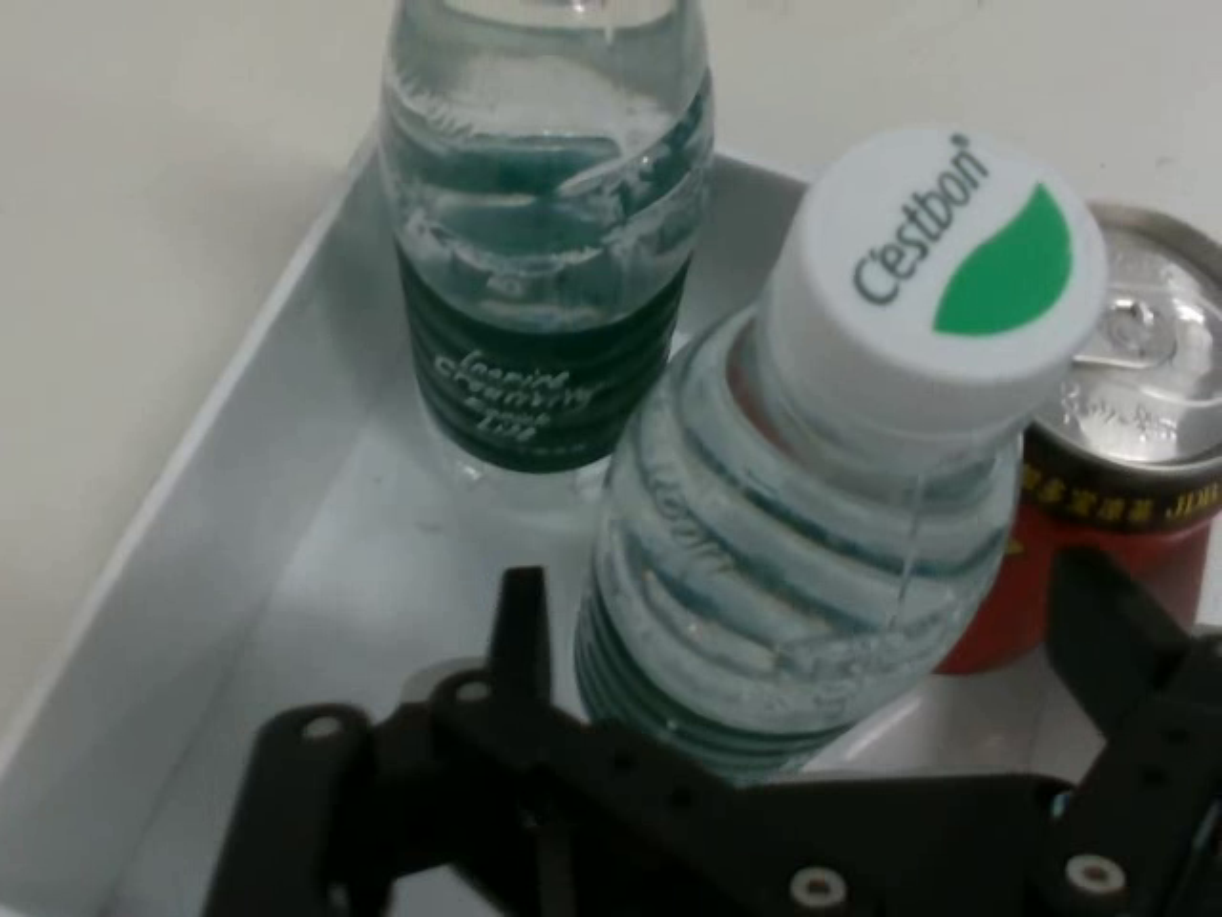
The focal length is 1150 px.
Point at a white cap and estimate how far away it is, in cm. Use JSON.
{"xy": [940, 281], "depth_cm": 11.0}
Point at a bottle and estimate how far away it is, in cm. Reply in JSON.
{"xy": [808, 520], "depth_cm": 13.8}
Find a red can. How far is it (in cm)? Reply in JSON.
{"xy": [1121, 457], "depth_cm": 18.8}
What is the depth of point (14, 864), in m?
0.206
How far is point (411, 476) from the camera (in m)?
0.302
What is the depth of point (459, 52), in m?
0.173
